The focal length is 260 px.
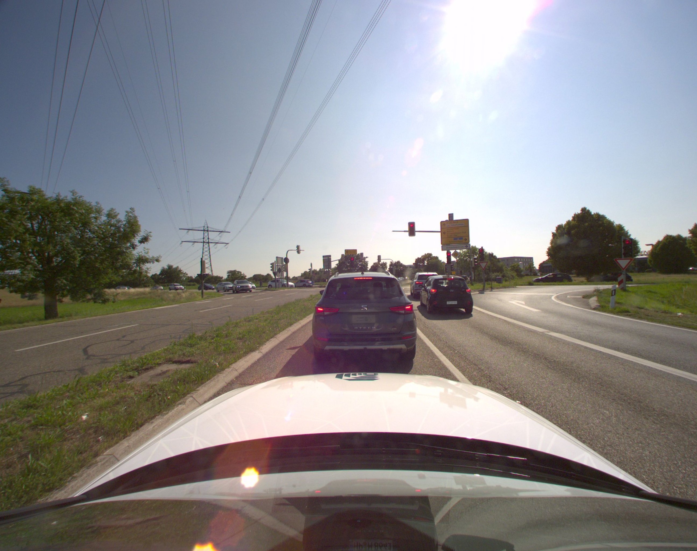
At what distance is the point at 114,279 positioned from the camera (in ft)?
51.9

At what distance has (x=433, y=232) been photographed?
2490cm

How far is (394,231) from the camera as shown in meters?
25.6

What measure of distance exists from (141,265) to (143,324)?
27.9 feet

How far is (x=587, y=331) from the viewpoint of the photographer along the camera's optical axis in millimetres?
6593

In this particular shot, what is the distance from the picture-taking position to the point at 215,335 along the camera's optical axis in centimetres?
600

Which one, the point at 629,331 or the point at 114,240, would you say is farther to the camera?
the point at 114,240

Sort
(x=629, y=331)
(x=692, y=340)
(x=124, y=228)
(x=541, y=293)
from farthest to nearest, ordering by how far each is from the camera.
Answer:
(x=541, y=293)
(x=124, y=228)
(x=629, y=331)
(x=692, y=340)

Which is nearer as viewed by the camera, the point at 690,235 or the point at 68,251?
the point at 68,251

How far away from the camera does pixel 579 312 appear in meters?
9.85

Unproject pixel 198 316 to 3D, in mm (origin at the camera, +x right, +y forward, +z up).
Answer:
(-6148, 10338, -1668)

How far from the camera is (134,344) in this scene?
5930mm

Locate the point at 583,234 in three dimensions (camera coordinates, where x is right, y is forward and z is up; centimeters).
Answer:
(3139, 3560, 530)

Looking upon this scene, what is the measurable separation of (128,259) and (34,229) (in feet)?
11.6

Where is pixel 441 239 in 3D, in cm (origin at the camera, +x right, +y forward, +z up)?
(831, 2464, 317)

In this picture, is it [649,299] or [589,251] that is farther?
[589,251]

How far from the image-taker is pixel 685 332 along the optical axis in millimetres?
6362

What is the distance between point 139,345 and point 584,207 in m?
51.0

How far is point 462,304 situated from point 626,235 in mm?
41746

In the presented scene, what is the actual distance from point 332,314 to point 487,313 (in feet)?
25.9

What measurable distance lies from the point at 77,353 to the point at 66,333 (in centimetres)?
311

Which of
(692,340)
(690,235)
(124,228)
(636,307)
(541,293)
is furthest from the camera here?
(690,235)

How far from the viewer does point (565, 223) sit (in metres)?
40.0
